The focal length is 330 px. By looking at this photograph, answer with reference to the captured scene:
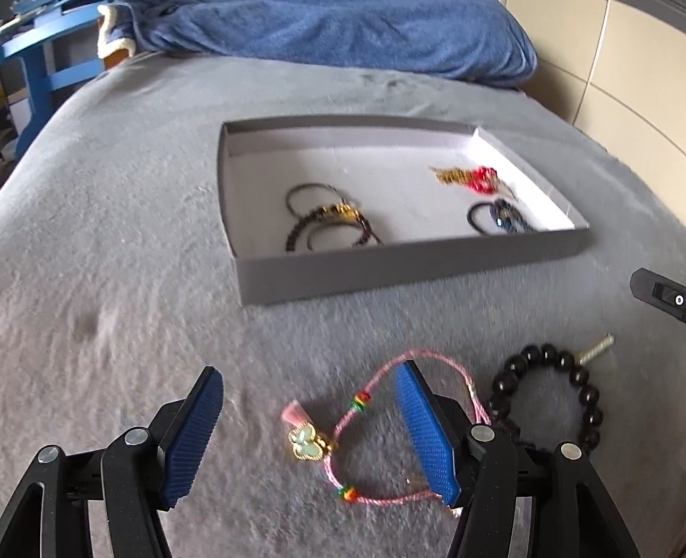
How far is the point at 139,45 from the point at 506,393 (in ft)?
3.413

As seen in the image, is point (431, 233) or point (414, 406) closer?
point (414, 406)

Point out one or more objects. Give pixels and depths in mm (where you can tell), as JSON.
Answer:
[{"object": "black bead bracelet", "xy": [550, 395]}, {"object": "white pearl bar", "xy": [595, 352]}, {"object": "pink cord bracelet", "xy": [357, 407]}, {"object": "grey tray", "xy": [391, 267], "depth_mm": 178}, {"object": "folded blue blanket", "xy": [337, 17], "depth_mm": 715}]

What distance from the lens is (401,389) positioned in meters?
0.113

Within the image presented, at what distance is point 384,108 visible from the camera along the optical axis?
1.482 ft

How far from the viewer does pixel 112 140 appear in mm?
294

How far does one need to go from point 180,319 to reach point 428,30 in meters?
1.070

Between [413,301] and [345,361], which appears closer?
[345,361]

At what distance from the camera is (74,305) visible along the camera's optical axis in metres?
0.148

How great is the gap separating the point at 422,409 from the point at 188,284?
0.146 m

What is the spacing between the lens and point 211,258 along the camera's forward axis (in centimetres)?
19.1

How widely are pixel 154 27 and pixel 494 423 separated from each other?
1.059m

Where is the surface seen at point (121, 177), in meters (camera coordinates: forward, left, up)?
(0.241, 0.202, 0.097)

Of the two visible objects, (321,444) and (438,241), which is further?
(438,241)

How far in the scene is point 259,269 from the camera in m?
0.149

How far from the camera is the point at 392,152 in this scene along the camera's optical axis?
1.051 feet

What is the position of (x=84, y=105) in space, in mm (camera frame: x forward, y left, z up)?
(351, 410, 292)

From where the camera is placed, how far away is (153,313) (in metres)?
0.157
